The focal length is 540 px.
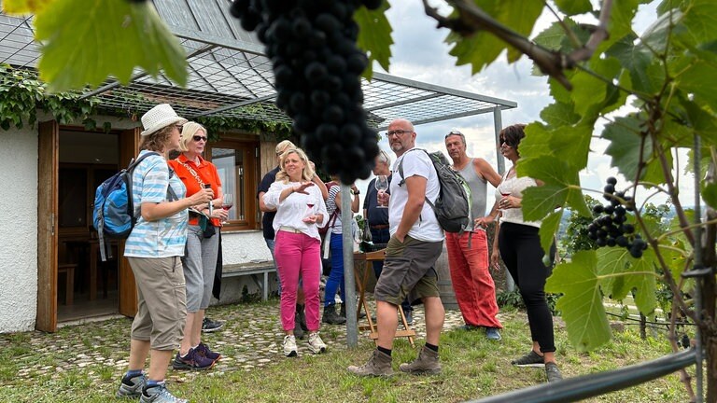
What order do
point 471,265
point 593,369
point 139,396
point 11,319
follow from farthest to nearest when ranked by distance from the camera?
point 11,319, point 471,265, point 593,369, point 139,396

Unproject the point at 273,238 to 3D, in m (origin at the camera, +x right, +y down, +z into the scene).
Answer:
(-0.97, 0.42, 6.10)

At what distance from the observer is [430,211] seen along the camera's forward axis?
4.13 meters

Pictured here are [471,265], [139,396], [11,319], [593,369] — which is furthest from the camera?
[11,319]

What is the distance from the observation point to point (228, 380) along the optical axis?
14.5ft

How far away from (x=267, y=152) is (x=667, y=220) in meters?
7.93

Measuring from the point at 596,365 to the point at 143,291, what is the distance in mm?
3833

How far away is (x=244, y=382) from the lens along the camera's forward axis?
171 inches

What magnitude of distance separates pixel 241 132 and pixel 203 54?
3285 mm

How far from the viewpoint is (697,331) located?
882mm

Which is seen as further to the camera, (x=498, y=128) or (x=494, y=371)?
(x=498, y=128)

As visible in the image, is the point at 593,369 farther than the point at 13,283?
No

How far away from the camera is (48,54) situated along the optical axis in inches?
21.0

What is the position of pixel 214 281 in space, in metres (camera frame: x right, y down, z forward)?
(-1.45, 0.80, 5.38)

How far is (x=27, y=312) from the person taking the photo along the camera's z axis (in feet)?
21.9

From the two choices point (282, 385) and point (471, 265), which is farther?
point (471, 265)

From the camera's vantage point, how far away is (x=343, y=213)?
17.3ft

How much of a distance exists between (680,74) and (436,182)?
3.45m

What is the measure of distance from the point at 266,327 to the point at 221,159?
341 centimetres

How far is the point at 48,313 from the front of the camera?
651 centimetres

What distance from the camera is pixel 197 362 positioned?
186 inches

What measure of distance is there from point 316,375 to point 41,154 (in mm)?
4789

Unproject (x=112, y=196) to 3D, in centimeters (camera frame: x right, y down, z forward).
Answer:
(-169, -4, 370)
